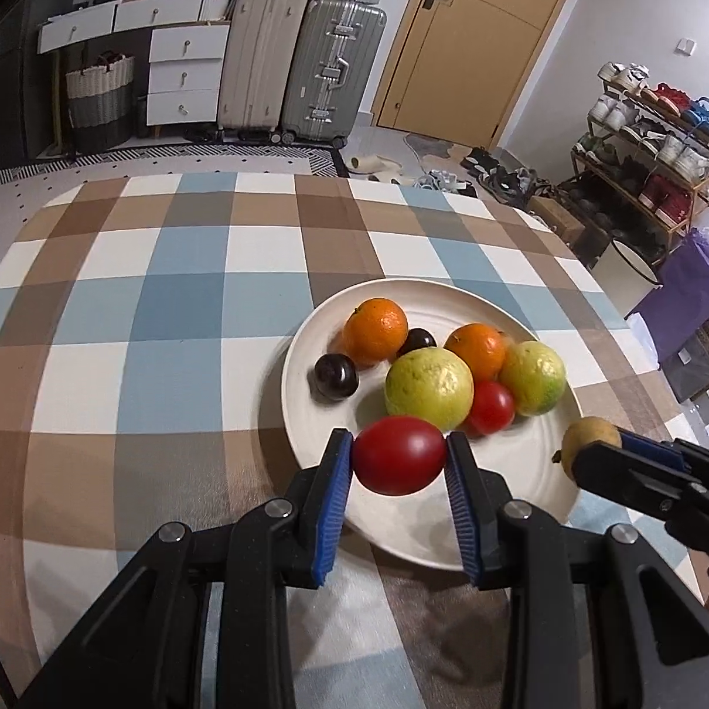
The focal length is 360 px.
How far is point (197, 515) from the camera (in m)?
0.164
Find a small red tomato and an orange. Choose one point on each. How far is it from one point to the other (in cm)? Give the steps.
Small red tomato: at (494, 404), depth ≈ 24.0 cm
Orange: at (478, 343), depth ≈ 25.7 cm
Gap in the image plane ≈ 4.3 cm
Depth gap = 25.7 − 24.0 = 1.7 cm
Straight-line distance = √(gap in the image plane² + depth gap²) = √(4.3² + 1.7²) = 4.6 cm
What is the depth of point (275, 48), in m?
1.211
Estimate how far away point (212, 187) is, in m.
0.360
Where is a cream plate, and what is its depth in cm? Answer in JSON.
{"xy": [413, 528], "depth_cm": 19.9}
